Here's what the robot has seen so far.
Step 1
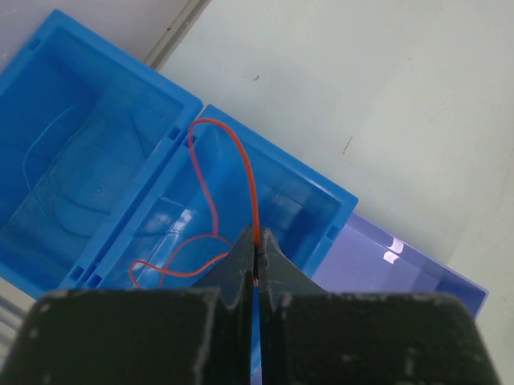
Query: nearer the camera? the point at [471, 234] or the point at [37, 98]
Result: the point at [37, 98]
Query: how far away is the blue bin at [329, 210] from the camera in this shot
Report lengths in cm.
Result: 28.6 cm
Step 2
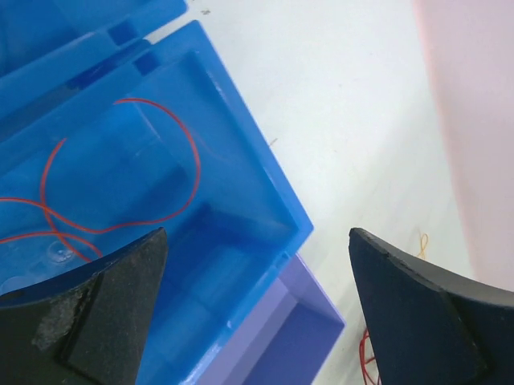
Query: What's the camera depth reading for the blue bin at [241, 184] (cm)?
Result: 22.1 cm
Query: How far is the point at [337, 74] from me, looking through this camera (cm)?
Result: 39.1 cm
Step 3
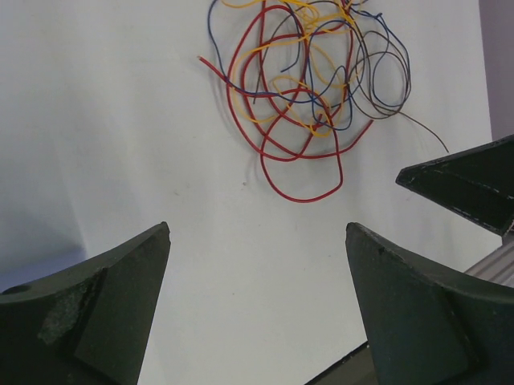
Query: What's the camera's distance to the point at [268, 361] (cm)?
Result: 33.8 cm
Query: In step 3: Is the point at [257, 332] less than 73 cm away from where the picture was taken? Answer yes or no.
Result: yes
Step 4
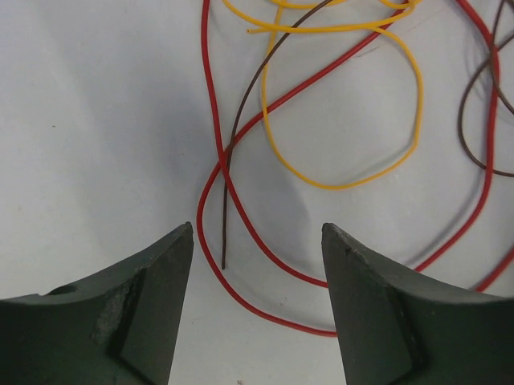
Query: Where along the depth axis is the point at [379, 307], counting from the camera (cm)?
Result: 8.1 cm
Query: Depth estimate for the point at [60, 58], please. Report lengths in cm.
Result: 17.3 cm
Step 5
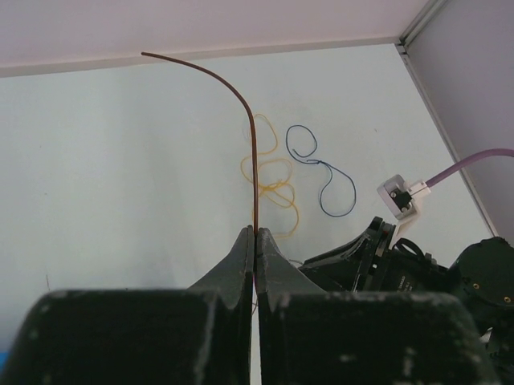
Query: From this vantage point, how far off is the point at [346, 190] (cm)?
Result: 65.0 cm
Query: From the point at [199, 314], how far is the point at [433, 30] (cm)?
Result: 100.0 cm
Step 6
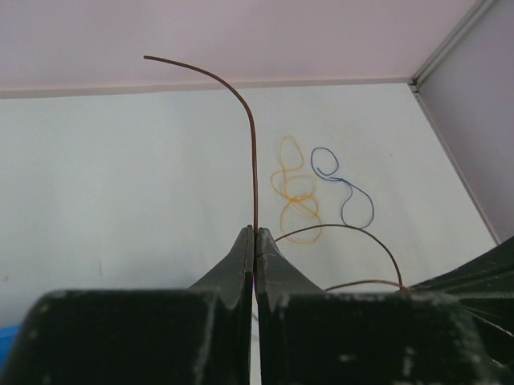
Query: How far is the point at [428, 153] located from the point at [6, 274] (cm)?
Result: 95.2 cm
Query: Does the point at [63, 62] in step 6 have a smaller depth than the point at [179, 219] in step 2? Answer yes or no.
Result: no
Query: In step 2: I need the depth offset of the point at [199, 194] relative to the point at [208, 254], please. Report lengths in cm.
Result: 3.7 cm
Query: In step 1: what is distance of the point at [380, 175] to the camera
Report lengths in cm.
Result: 38.1 cm
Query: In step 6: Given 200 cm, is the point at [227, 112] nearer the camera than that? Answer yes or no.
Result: yes
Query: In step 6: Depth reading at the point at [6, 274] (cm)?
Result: 50.5 cm
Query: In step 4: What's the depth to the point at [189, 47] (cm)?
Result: 16.8 cm
